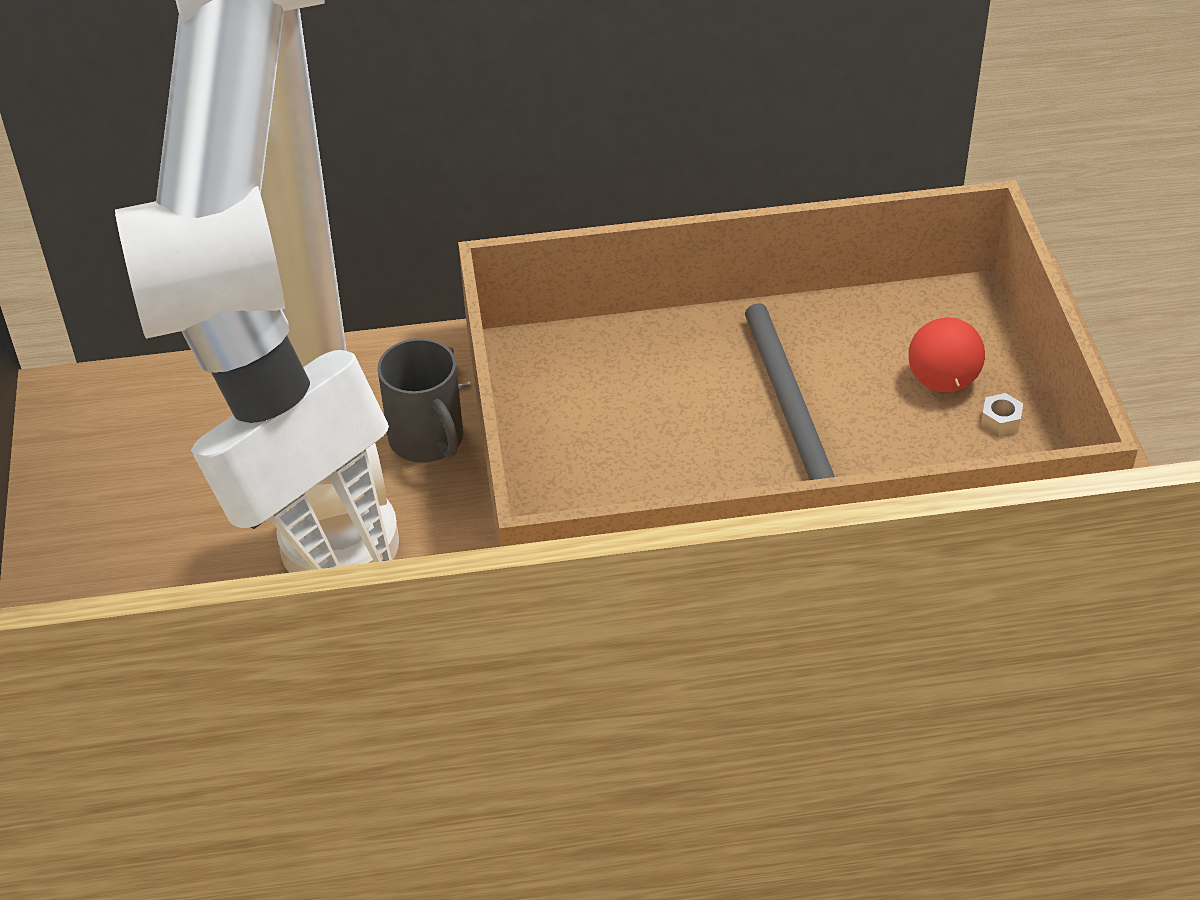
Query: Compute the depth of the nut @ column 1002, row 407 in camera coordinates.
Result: 2.02 m
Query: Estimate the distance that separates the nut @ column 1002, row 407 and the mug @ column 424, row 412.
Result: 0.59 m
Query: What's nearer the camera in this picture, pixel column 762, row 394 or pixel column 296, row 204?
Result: Pixel column 296, row 204
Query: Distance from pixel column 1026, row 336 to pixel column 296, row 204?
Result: 0.92 m
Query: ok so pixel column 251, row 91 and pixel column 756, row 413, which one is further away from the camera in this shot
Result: Pixel column 756, row 413
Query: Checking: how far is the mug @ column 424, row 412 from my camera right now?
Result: 1.96 m
